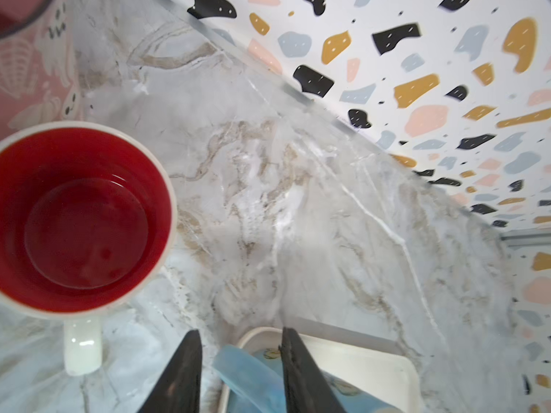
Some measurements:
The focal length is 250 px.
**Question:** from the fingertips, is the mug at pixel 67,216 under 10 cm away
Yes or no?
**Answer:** no

